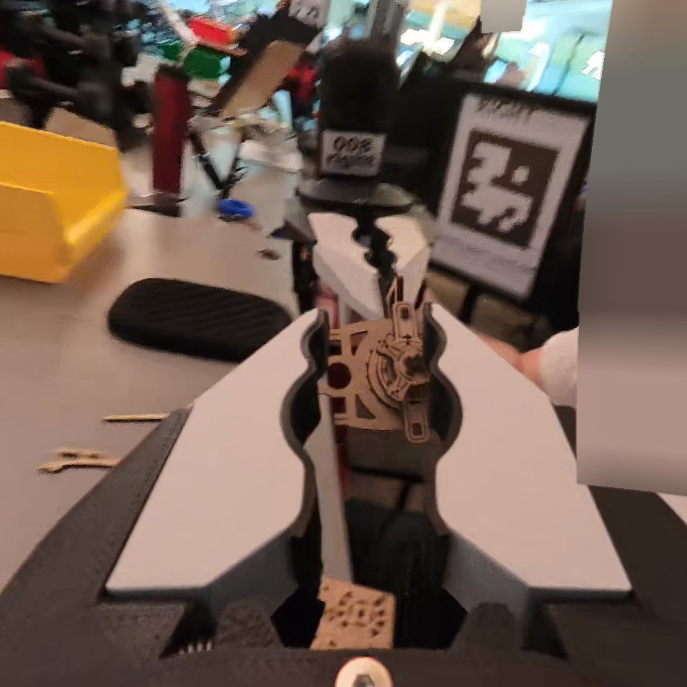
Q: Guess how far the flat wooden gear assembly at (376, 376) is from the lens.
[a] 31.2 centimetres [b] 17.0 centimetres
A: [b]
Q: I want to know how far pixel (301, 609) is from the camera.
[a] 44.1 centimetres [b] 28.9 centimetres [c] 102.9 centimetres [d] 67.3 centimetres
A: [b]
Q: How far back from the lens is pixel (541, 372)?
[a] 21.5 centimetres [b] 90.1 centimetres [c] 44.0 centimetres [d] 10.5 centimetres
A: [c]
Q: Can you estimate how far the flat wooden gear assembly at (376, 376) is from pixel (301, 609)?
[a] 4.7 centimetres [b] 19.4 centimetres [c] 9.6 centimetres [d] 39.1 centimetres
A: [b]
Q: Find the distance between pixel (359, 618) and the camera.
[a] 72.9 centimetres [b] 29.0 centimetres [c] 46.0 centimetres
A: [b]
Q: Say which is more distant from the camera: pixel (70, 566) or pixel (396, 604).
[a] pixel (70, 566) [b] pixel (396, 604)
A: [b]
